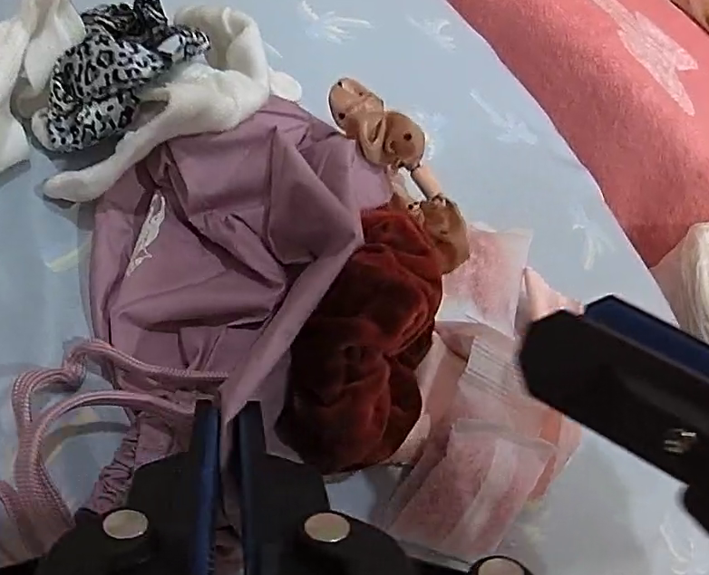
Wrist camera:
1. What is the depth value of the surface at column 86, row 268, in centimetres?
15.9 centimetres
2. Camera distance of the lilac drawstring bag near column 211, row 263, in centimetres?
15.6 centimetres
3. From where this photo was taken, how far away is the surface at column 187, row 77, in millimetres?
160 millimetres
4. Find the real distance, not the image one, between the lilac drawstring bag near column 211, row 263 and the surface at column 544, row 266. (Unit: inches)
6.8 inches
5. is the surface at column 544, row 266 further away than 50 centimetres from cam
nope
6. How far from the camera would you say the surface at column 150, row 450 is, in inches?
5.3 inches
